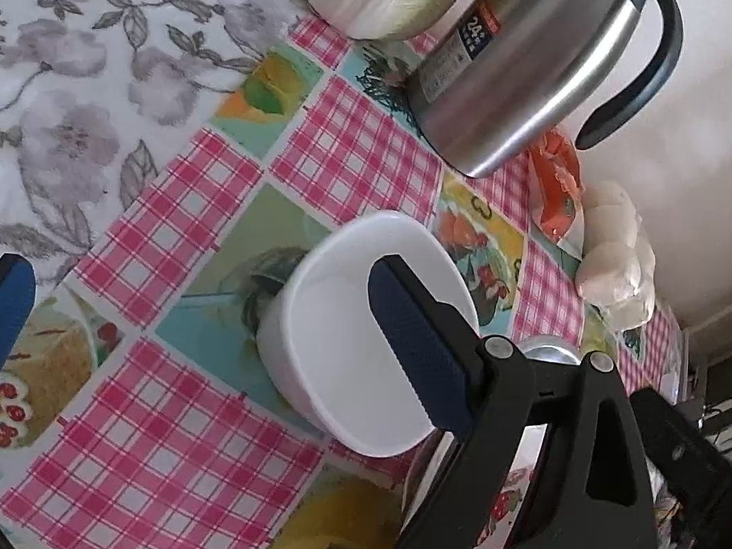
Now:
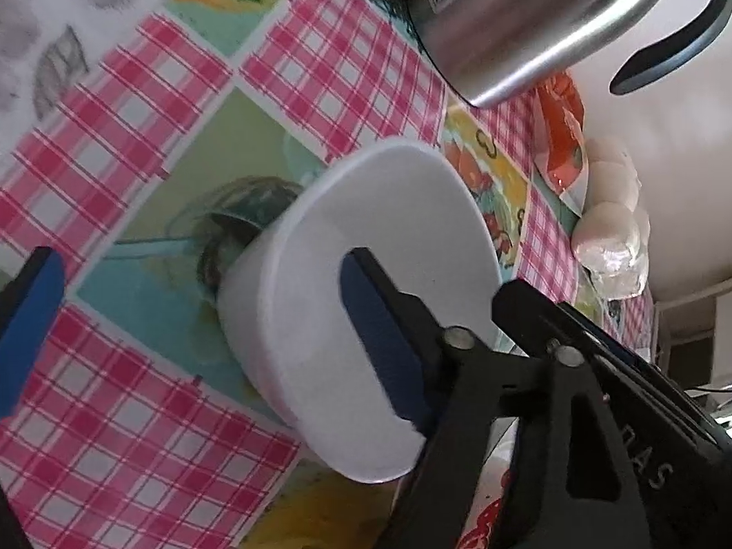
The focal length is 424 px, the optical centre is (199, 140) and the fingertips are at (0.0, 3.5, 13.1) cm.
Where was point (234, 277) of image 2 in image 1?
[267, 319]
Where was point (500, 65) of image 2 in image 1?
[488, 140]
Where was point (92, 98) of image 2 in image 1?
[161, 193]
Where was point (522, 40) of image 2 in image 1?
[502, 117]
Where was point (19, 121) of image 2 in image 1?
[110, 210]
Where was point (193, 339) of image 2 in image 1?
[239, 365]
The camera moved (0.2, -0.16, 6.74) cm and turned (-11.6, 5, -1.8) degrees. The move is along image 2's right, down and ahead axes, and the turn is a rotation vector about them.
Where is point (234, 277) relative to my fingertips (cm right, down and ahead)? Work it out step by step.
Match in image 1: (267, 319)
Lens distortion: too large to triangulate
Depth ≈ 13.8 cm
Right of the camera ≈ 1.2 cm
Down from the camera ≈ 4.6 cm
From the fingertips = (right, down, depth) − fingertips = (1.2, 4.6, 13.8) − (0.0, 3.5, 13.1) = (1.2, 1.1, 0.7) cm
Between the fingers? maybe
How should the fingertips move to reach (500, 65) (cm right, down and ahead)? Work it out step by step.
Match in image 1: (488, 140)
Lens distortion: too large to triangulate
Depth ≈ 23.5 cm
Right of the camera ≈ 20.8 cm
Down from the camera ≈ -5.2 cm
From the fingertips = (right, down, depth) − fingertips = (20.8, -5.2, 23.5) − (0.0, 3.5, 13.1) = (20.8, -8.7, 10.4) cm
Between the fingers? no
